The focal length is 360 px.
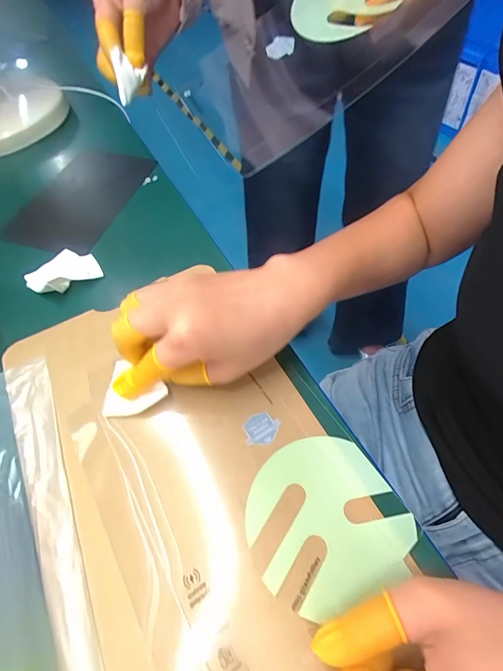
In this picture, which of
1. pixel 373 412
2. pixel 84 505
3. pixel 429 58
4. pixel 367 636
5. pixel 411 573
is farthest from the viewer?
pixel 429 58

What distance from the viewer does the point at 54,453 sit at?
0.239 metres

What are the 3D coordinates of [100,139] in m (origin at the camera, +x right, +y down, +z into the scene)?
(-0.242, -0.314, 0.573)

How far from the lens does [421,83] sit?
555mm

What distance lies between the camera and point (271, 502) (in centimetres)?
21.7

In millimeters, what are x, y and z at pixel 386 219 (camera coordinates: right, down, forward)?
(123, -106, 327)

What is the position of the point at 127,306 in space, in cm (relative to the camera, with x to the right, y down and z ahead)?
(-8.0, -1.9, 23.1)

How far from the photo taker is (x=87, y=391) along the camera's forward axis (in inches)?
10.52

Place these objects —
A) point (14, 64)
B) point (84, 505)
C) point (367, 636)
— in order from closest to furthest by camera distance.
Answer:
1. point (367, 636)
2. point (84, 505)
3. point (14, 64)

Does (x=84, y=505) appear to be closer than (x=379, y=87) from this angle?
Yes

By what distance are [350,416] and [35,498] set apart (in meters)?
0.302

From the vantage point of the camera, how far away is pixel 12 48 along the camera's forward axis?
424 millimetres

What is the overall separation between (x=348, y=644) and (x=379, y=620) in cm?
1.8

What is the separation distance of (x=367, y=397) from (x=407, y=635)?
0.879 feet

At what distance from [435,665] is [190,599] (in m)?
0.119

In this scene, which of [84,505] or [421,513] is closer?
[84,505]

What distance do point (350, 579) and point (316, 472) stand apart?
5.7 cm

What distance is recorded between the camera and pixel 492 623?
0.148 meters

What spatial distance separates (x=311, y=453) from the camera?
0.760 feet

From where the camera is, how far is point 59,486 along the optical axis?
0.227m

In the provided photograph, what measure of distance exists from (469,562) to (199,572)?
0.236 metres

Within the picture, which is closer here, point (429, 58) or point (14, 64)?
point (14, 64)

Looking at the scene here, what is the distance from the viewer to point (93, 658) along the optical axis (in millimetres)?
182
